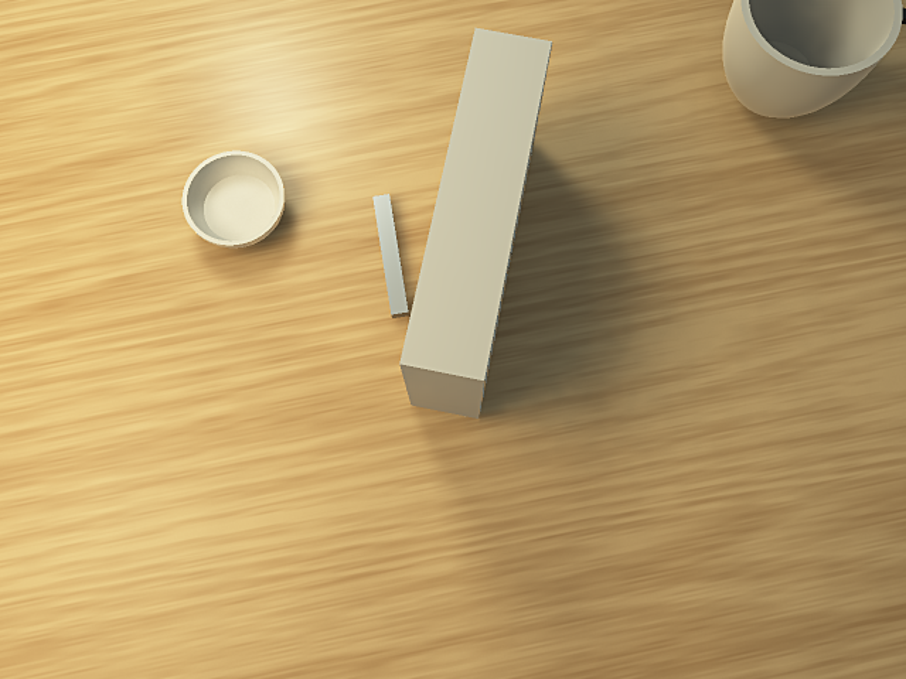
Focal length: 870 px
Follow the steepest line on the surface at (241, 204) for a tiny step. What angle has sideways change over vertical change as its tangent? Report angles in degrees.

90 deg

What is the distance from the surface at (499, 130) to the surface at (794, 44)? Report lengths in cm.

27.1 centimetres

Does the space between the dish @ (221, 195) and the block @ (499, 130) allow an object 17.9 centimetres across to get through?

no

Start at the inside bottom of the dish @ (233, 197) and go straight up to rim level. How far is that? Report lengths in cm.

1.6 centimetres

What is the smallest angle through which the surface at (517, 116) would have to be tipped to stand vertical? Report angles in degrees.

90 deg

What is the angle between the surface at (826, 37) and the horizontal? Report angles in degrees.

70 deg

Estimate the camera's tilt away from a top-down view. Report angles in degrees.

14 deg

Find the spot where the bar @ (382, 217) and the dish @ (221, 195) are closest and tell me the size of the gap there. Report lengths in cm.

5.7 centimetres

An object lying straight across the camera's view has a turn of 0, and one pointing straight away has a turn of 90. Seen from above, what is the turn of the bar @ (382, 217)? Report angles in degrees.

80 deg

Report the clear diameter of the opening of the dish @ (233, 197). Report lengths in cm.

6.0 centimetres

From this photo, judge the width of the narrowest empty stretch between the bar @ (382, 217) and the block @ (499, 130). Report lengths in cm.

1.4 centimetres

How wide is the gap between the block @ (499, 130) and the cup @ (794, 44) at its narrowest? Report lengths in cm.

12.5 centimetres

